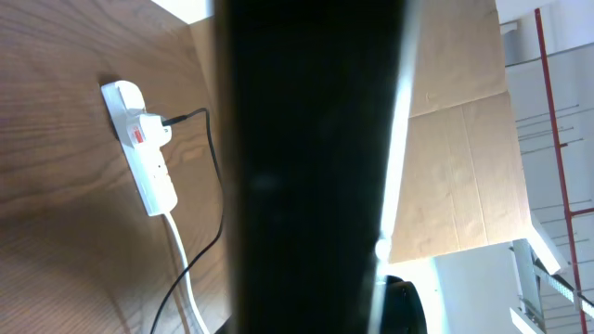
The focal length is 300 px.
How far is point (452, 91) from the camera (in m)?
0.770
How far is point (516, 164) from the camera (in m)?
0.781
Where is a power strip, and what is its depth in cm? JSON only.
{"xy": [143, 134], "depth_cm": 41.5}
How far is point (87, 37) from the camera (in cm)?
42.2
